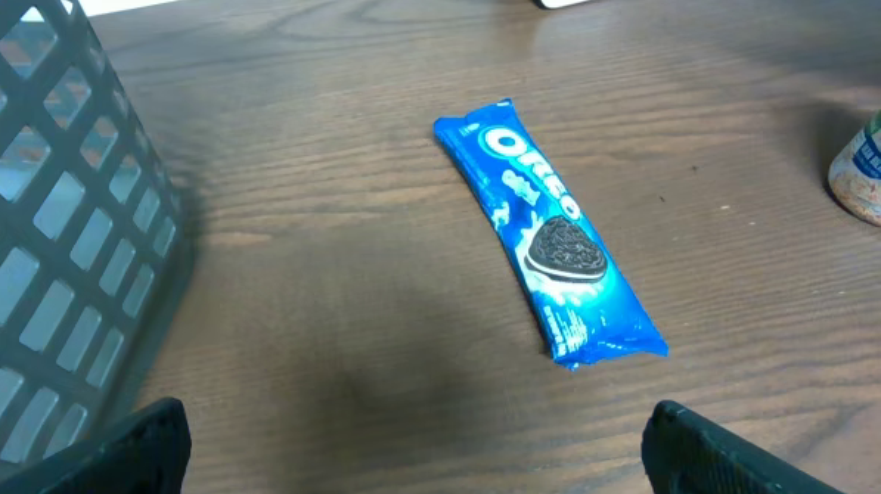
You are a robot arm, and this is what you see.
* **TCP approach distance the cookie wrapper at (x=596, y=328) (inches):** 5
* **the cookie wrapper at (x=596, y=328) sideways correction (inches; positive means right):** 4
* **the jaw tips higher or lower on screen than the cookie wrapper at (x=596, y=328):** lower
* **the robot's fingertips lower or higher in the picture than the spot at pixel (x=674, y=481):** higher
